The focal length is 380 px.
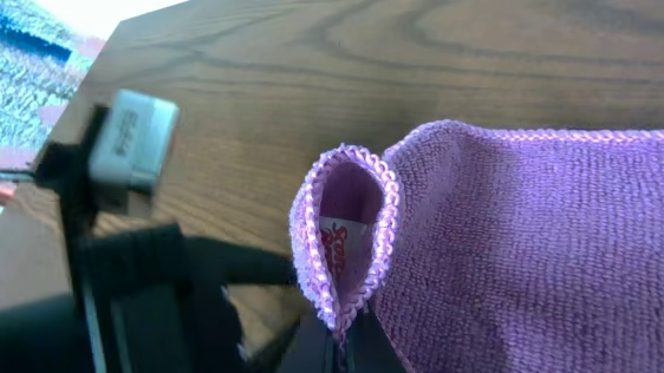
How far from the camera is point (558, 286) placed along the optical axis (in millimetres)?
141

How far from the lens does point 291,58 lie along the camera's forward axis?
339 mm

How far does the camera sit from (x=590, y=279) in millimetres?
137

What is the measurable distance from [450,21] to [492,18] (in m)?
0.027

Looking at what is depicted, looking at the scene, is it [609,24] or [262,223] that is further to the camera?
[262,223]

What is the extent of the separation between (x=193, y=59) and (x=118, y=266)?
0.389 metres

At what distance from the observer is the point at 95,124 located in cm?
14.6

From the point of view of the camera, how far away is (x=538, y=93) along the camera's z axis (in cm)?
20.1

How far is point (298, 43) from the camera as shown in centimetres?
34.3

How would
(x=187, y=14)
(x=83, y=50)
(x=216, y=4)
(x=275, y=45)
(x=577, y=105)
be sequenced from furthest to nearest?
(x=83, y=50), (x=187, y=14), (x=216, y=4), (x=275, y=45), (x=577, y=105)

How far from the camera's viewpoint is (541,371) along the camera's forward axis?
13.3 cm

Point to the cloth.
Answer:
(551, 235)

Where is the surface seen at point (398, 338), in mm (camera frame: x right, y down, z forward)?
(25, 56, 140)

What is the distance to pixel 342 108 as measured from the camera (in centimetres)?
27.7

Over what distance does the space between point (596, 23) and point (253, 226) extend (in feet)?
0.785

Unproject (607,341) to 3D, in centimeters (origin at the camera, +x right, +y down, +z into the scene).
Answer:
(9.4, 5.3, 12.9)

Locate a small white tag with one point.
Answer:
(340, 237)

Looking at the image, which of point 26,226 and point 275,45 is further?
point 26,226

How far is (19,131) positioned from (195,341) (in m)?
0.829
